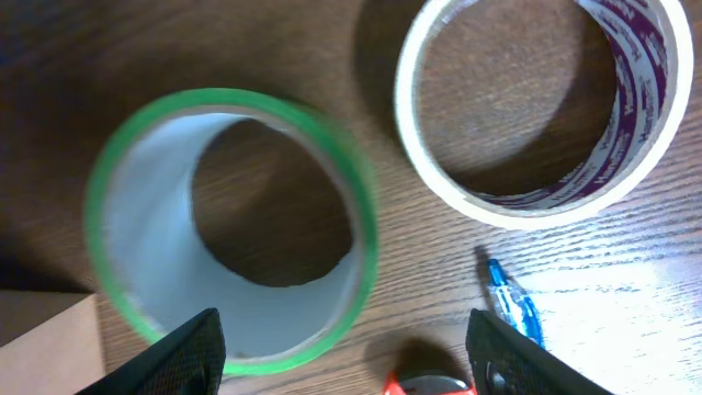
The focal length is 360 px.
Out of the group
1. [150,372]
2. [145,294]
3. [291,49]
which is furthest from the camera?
[291,49]

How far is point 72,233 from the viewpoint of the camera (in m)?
0.163

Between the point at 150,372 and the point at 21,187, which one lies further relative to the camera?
the point at 21,187

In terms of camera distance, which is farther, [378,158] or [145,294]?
[378,158]

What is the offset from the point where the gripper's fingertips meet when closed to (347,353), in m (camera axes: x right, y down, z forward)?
(0.000, 0.038, 0.071)

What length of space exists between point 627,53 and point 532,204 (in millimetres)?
60

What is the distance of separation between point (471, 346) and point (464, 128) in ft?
0.267

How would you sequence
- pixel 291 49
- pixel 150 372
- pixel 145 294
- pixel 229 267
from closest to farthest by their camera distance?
pixel 150 372 < pixel 145 294 < pixel 291 49 < pixel 229 267

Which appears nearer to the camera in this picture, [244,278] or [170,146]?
[170,146]

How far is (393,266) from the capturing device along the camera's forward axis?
154 mm

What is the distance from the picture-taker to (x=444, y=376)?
15.1 cm

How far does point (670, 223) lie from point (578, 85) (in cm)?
6.8

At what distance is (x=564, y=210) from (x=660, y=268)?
6.7cm

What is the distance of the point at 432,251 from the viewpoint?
5.97 inches

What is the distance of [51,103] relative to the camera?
0.494 ft

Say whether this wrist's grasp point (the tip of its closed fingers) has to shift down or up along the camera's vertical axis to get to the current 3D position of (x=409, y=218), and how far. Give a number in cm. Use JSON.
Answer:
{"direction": "up", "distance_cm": 2.5}

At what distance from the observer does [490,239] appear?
5.85 inches

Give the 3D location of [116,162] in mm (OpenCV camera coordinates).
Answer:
(-67, -10, 102)

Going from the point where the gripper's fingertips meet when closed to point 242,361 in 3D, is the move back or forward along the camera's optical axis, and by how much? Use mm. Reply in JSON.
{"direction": "forward", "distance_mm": 18}

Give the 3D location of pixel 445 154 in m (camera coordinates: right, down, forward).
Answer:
(0.039, -0.017, 0.142)

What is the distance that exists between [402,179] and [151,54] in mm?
113

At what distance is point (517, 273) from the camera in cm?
15.1

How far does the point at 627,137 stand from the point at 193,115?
141 mm

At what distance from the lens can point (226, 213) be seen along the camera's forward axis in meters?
0.155

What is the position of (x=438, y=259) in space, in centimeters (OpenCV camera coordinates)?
(3.9, 2.7, 15.2)

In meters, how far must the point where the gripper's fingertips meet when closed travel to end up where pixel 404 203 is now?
0.066

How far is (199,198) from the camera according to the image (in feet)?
0.507
